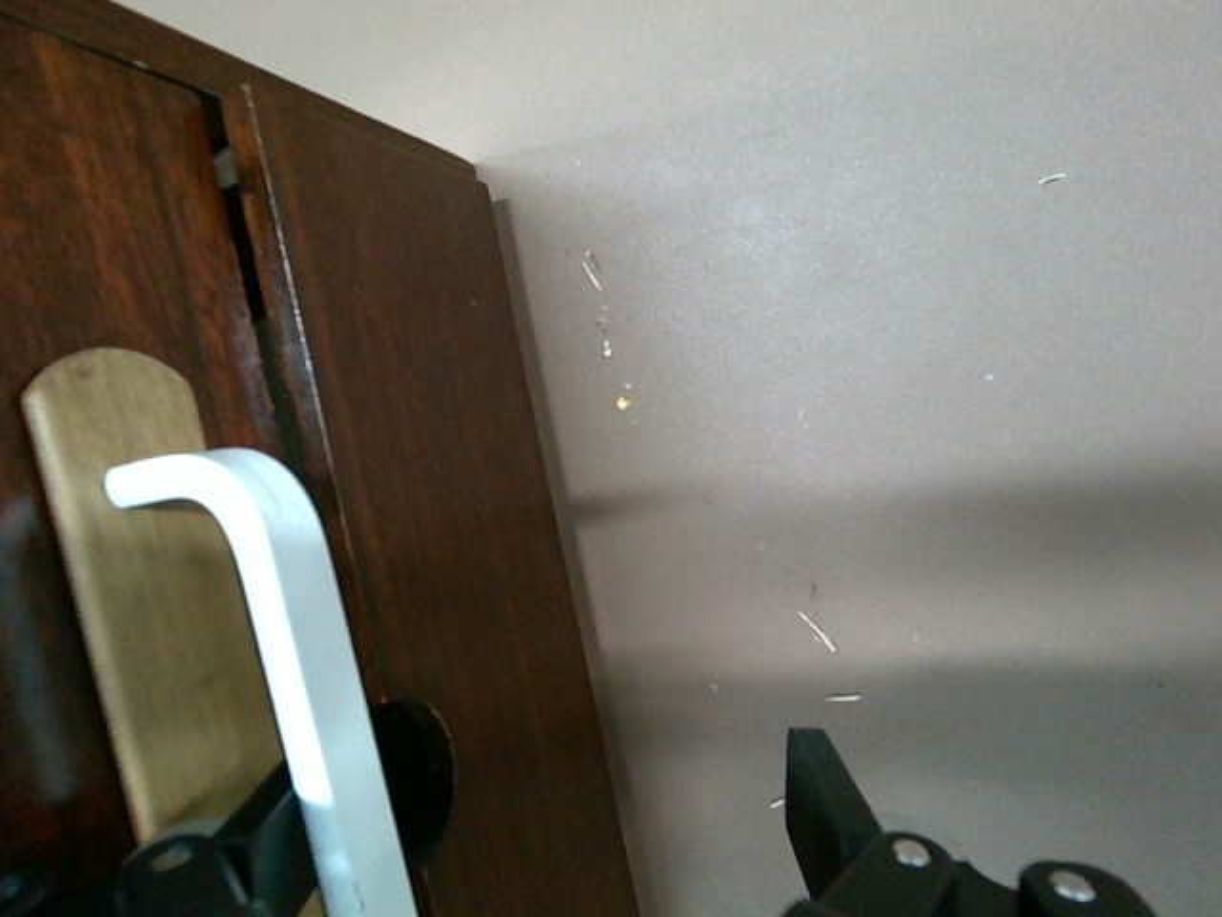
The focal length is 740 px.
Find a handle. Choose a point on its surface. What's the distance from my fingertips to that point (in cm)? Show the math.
Where the fingertips would meet: at (570, 746), depth ~ 16.4 cm
Handle: at (260, 505), depth ~ 11.9 cm
Ahead = object depth - fingertip depth = 11.9 - 16.4 = -4.5 cm
Right of the fingertips ~ -4.7 cm
Down from the fingertips ~ -5.6 cm
Distance = sqrt(ahead**2 + right**2 + down**2) = sqrt((-4.5)**2 + (-4.7)**2 + (-5.6)**2) = 8.6 cm
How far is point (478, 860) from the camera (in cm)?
19.1
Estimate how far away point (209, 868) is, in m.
0.102
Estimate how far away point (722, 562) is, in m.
0.255
